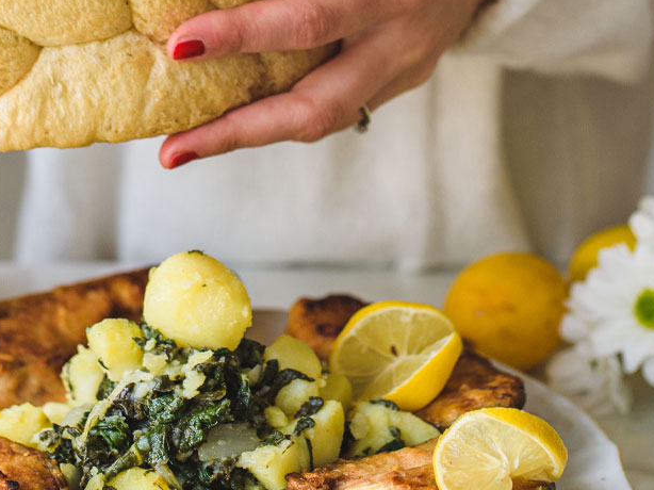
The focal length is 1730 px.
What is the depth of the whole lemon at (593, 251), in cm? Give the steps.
Edges: (567, 273), (633, 232)
True size ≈ 4.0 cm
Apparent size = sqrt((633 - 567)^2 + (273 - 232)^2) = 78 px
Distance from the camera = focal length * true size / apparent size = 1730 * 4.0 / 78 = 88.7 cm
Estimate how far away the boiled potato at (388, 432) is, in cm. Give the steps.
Edges: (349, 448), (438, 431)
True size ≈ 3.6 cm
Apparent size = sqrt((438 - 349)^2 + (448 - 431)^2) = 91 px
Distance from the camera = focal length * true size / apparent size = 1730 * 3.6 / 91 = 68.4 cm
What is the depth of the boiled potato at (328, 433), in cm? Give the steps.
Edges: (329, 399), (323, 465)
True size ≈ 2.6 cm
Apparent size = sqrt((329 - 323)^2 + (465 - 399)^2) = 66 px
Distance from the camera = focal length * true size / apparent size = 1730 * 2.6 / 66 = 68.2 cm
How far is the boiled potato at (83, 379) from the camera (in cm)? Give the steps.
Edges: (82, 345), (82, 405)
True size ≈ 2.5 cm
Apparent size = 405 - 345 = 60 px
Distance from the camera = focal length * true size / apparent size = 1730 * 2.5 / 60 = 72.1 cm
